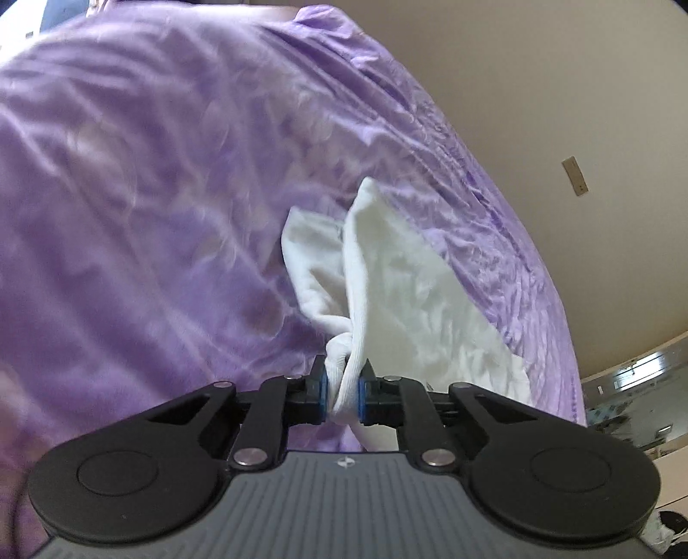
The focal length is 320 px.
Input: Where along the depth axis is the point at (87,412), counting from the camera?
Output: 0.114 m.
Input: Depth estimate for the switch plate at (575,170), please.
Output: 1.422 m.
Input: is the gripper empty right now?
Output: No, it's pinching some white cloth.
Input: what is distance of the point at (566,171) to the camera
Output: 1.449 m.
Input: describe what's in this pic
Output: A black gripper is pinching a piece of white cloth above a rumpled purple sheet, with a beige wall behind.
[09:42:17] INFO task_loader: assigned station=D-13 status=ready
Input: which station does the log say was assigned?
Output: The assigned station is D-13.
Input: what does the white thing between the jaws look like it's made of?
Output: Soft fabric
